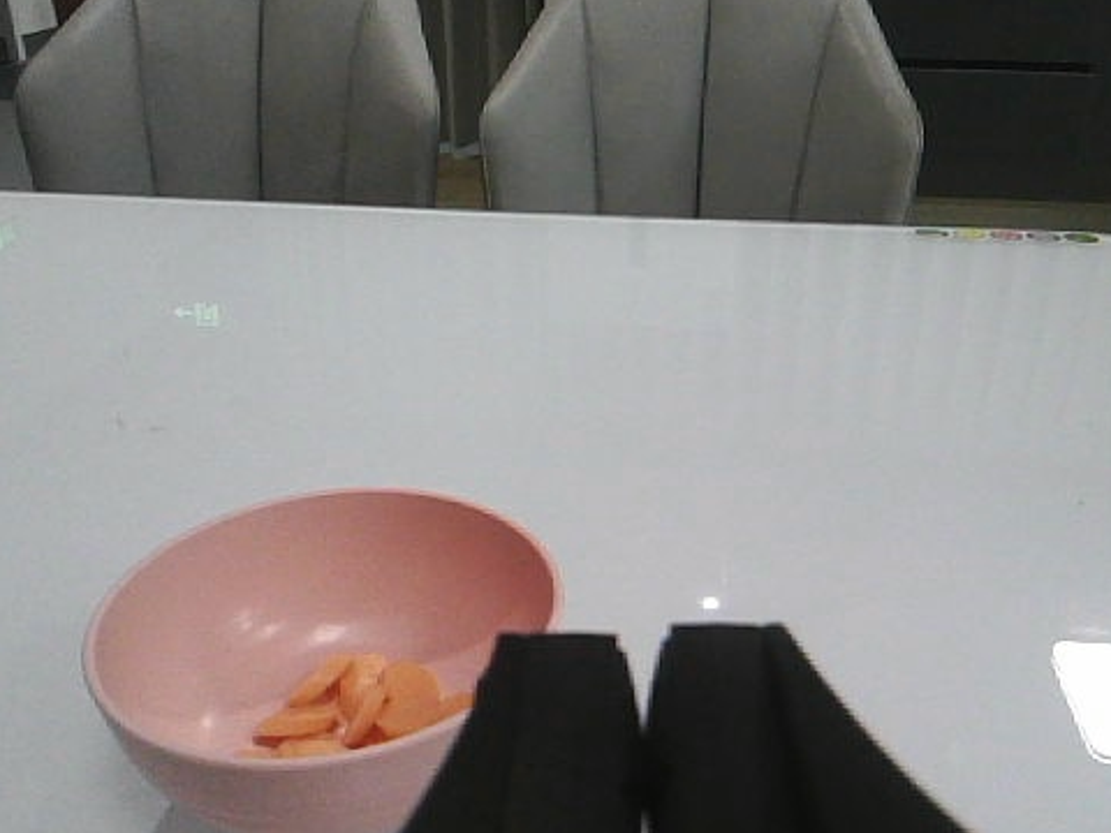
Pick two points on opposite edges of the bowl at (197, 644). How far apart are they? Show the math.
Real size ≈ 12.6 cm
Edge pixels: (181, 806), (420, 491)
Size in the image = √((420 - 181)² + (806 - 491)²) = 395 px
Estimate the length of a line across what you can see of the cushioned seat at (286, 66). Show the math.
Real size ≈ 44.0 cm
Edge pixels: (34, 57), (432, 72)
Size in the image = √((432 - 34)² + (72 - 57)²) = 398 px
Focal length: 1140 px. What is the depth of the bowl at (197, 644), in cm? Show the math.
Depth = focal length × real size / size in the image = 1140 × 12.6 / 395 = 36.4 cm
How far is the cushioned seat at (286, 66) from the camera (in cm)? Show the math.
Depth = focal length × real size / size in the image = 1140 × 44.0 / 398 = 126.0 cm
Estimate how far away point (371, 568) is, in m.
0.391
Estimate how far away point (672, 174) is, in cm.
130.3
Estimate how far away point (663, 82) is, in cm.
127.8
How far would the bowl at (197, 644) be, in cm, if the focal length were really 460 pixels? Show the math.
Depth = focal length × real size / size in the image = 460 × 12.6 / 395 = 14.7 cm
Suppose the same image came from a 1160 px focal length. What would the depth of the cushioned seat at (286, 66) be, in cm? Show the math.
Depth = focal length × real size / size in the image = 1160 × 44.0 / 398 = 128.2 cm
